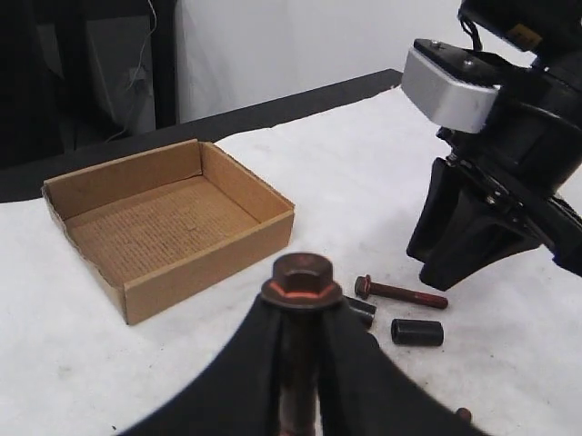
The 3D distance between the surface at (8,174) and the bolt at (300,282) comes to 45.6 centimeters.
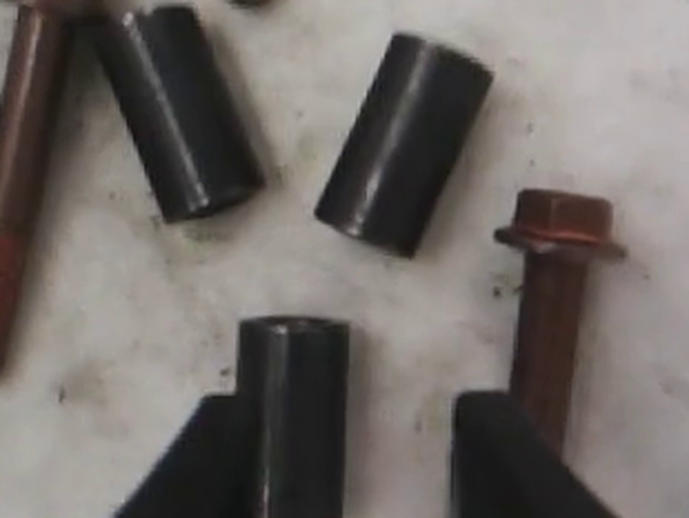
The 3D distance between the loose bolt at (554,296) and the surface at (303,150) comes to 4.8 centimeters.
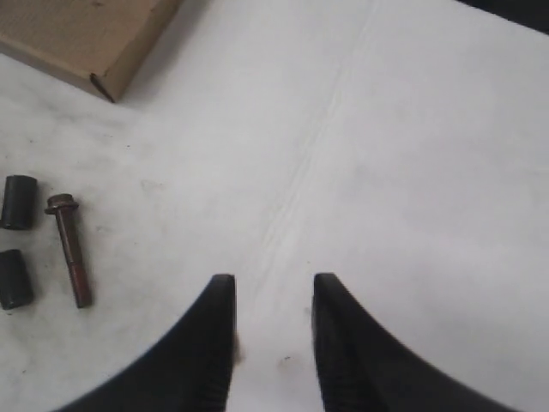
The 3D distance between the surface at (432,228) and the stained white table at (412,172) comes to 4.2 centimeters.
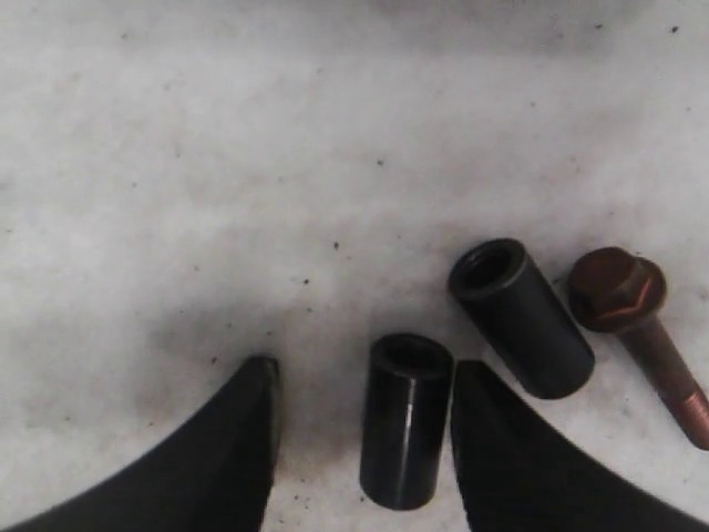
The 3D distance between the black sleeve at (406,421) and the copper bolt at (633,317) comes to 5.2 centimeters.
